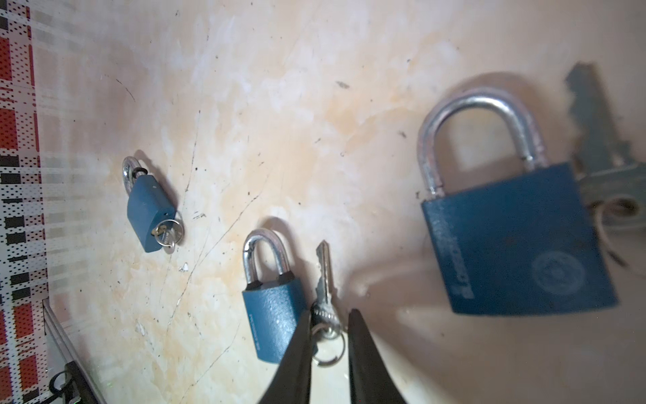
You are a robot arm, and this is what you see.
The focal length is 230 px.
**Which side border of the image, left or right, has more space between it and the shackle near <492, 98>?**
left

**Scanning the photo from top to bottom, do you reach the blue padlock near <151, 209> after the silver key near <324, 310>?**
no

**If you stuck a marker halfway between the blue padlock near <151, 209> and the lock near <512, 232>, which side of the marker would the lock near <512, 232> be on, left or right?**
right

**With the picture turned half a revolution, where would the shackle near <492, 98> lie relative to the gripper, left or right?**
left

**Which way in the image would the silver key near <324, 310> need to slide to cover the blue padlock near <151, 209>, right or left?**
left

